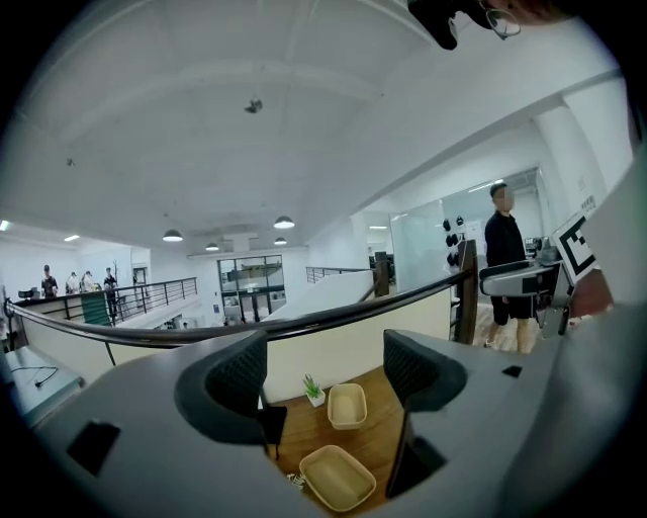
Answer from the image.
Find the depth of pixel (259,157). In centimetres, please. 255.8 centimetres.
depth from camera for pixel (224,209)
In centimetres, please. 404.9 centimetres.
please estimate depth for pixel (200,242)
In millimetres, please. 5025 millimetres.
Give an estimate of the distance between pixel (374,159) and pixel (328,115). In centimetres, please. 104.5 centimetres.
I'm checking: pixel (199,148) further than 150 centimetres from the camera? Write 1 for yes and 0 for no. 1
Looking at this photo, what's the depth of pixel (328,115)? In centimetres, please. 190.0 centimetres.
